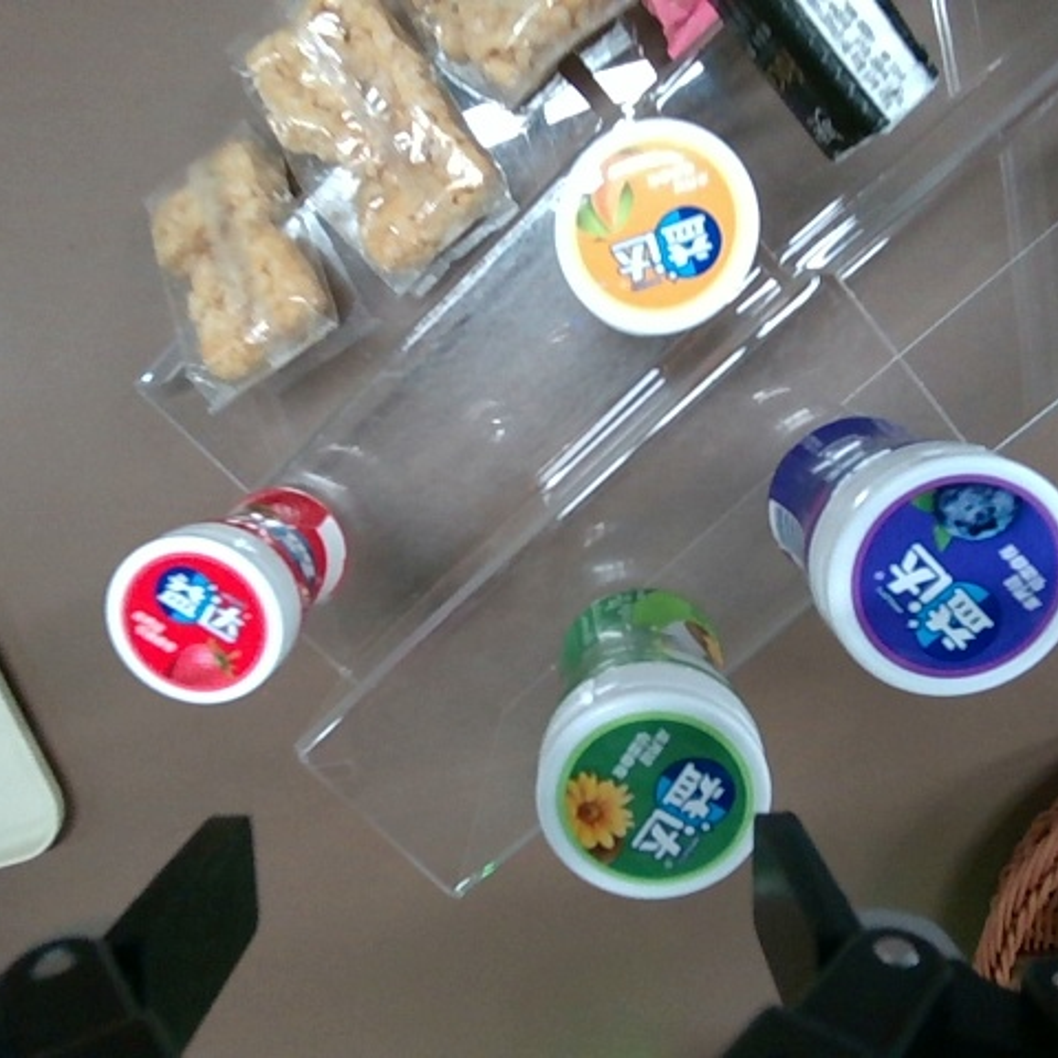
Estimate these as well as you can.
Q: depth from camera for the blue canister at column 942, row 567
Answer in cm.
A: Looks like 18.0 centimetres.
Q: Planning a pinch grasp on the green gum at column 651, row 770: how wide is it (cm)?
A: Roughly 5.2 centimetres.
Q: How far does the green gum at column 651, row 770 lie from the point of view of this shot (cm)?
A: I'd say 19.6 centimetres.
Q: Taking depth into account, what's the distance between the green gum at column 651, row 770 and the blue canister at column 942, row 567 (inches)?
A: Approximately 3.1 inches.
